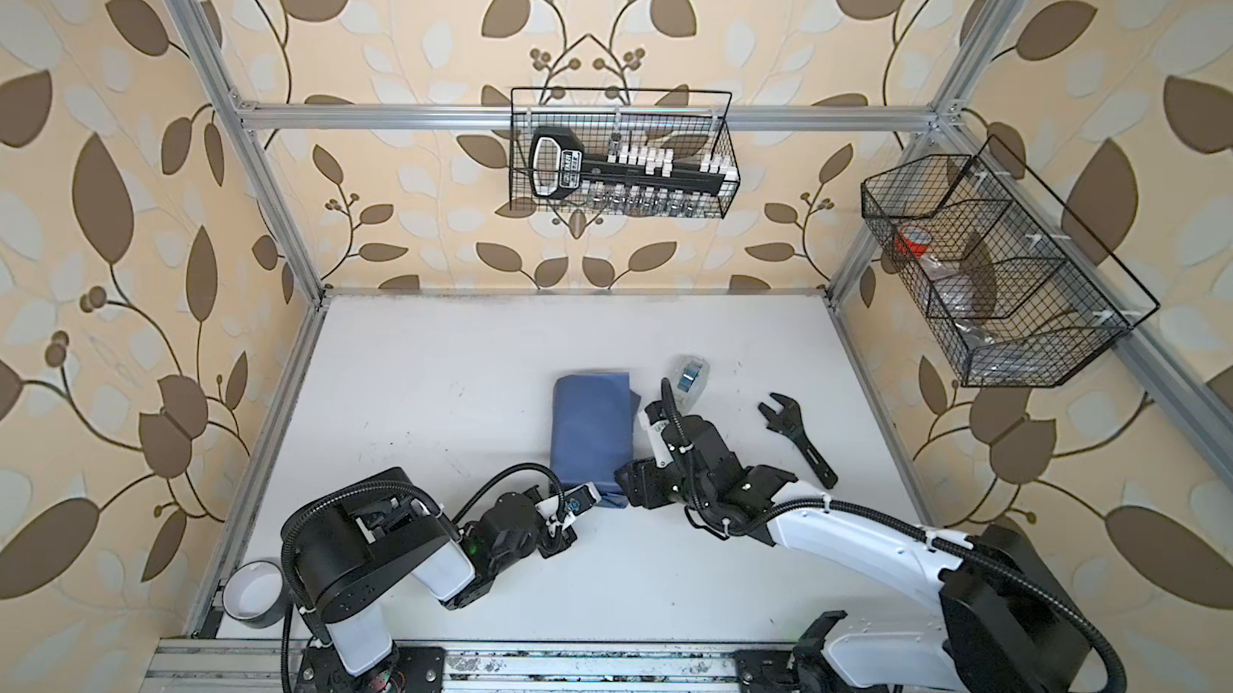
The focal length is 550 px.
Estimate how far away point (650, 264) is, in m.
1.206
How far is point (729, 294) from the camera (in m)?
1.260
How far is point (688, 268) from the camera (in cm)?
121.0
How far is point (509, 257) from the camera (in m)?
1.193
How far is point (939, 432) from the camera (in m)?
0.963
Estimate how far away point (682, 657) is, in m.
0.782
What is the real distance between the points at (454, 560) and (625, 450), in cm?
38.4
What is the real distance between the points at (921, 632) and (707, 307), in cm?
76.7
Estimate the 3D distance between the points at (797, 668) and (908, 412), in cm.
60.9
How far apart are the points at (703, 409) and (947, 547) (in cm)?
58.2
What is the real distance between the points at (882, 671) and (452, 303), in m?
0.957
